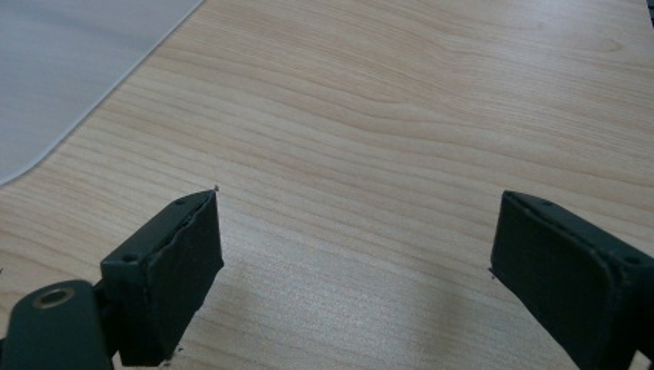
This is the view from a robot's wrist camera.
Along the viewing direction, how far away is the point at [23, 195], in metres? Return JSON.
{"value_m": 0.129}
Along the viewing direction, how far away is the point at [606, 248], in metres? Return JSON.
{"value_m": 0.063}
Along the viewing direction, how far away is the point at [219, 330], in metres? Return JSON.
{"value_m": 0.109}
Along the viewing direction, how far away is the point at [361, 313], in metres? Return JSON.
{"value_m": 0.115}
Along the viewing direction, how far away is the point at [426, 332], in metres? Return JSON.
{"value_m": 0.113}
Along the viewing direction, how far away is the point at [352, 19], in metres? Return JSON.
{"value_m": 0.198}
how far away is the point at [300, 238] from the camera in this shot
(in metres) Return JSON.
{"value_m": 0.128}
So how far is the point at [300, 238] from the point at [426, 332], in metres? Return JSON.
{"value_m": 0.055}
